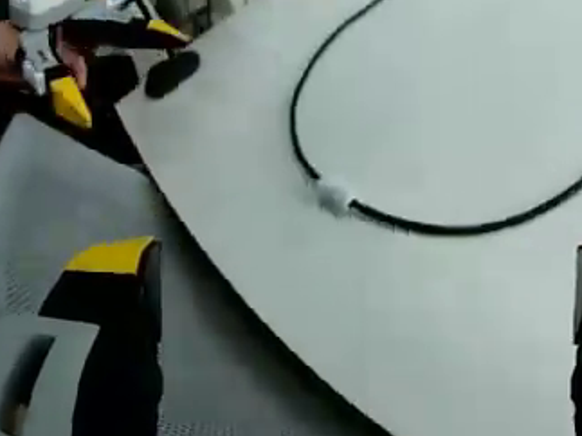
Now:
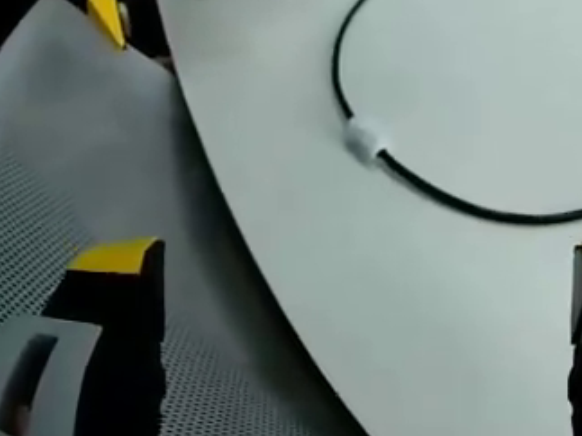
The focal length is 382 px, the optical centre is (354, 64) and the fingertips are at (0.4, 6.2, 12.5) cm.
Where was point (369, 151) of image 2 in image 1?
[341, 204]
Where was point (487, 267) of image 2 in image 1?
[462, 279]
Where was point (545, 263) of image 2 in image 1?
[519, 262]
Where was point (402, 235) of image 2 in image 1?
[379, 265]
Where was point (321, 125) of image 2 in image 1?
[292, 191]
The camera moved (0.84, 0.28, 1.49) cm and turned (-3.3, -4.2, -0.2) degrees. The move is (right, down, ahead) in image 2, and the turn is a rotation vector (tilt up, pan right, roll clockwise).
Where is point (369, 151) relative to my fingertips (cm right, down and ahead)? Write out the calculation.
In image 1: (341, 204)
Lens distortion: too large to triangulate
Estimated depth ≈ 25.4 cm
Right of the camera = (x − centre x) × depth ÷ focal length = (369 − 354) × 25.4 ÷ 382 = 1.0 cm
Down from the camera = (y − centre y) × depth ÷ focal length = (151 − 64) × 25.4 ÷ 382 = 5.8 cm
From the fingertips = (right, down, depth) − fingertips = (1.0, 5.8, 25.4) − (0.4, 6.2, 12.5) = (0.6, -0.4, 12.9) cm
Would the fingertips close on that exact spot? no
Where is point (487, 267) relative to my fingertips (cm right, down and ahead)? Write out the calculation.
In image 1: (462, 279)
Lens distortion: too large to triangulate
Estimated depth ≈ 18.3 cm
Right of the camera ≈ 7.5 cm
Down from the camera ≈ 11.4 cm
From the fingertips = (right, down, depth) − fingertips = (7.5, 11.4, 18.3) − (0.4, 6.2, 12.5) = (7.1, 5.2, 5.8) cm
Would the fingertips close on that exact spot? no
